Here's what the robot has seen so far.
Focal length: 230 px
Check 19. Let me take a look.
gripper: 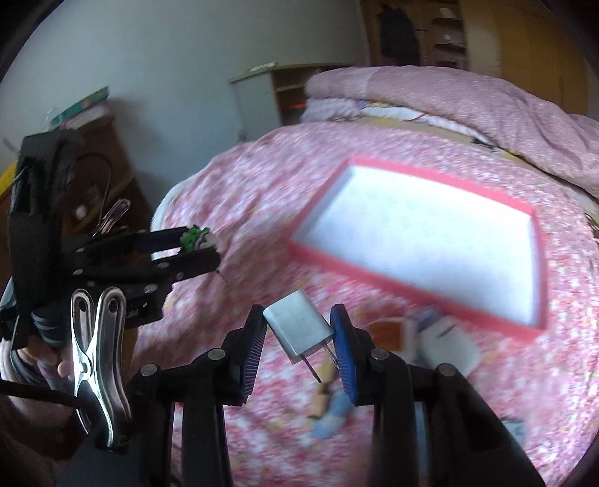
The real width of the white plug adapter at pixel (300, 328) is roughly 2.4 centimeters.
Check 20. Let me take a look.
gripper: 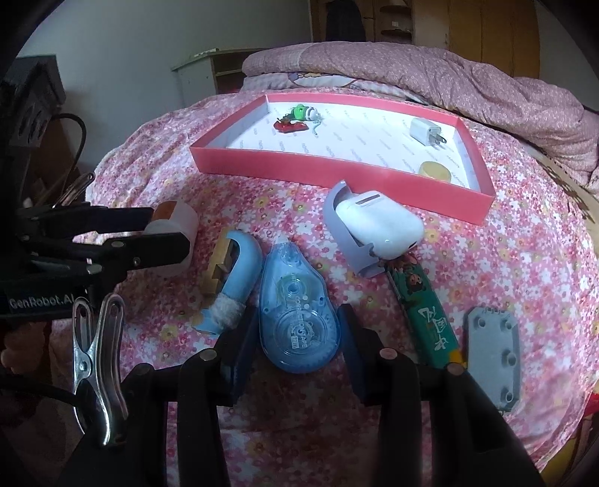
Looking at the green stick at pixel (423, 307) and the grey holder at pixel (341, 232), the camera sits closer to the green stick.
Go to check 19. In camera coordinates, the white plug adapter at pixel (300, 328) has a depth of 10.5 centimeters.
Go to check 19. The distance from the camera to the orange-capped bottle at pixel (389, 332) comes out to 14.7 centimeters.
